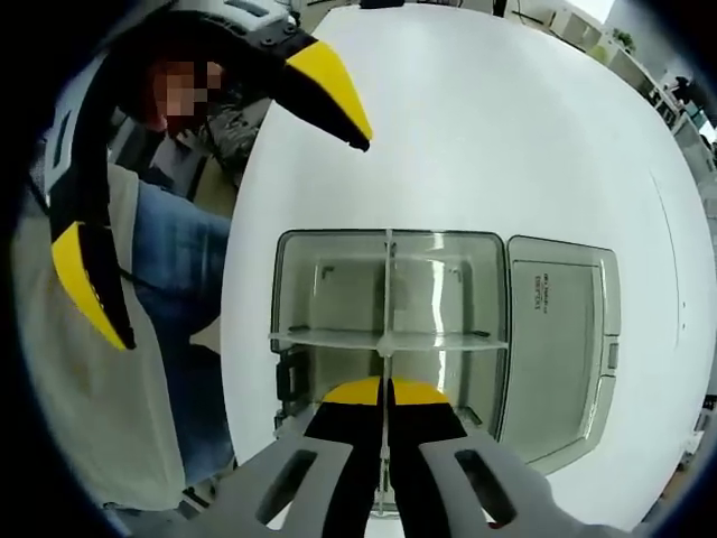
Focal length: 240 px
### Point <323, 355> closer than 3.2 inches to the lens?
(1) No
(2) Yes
1

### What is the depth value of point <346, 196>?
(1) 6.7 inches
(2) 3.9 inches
1

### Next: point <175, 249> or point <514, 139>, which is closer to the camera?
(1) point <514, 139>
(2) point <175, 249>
1

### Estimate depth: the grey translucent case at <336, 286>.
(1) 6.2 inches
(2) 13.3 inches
1

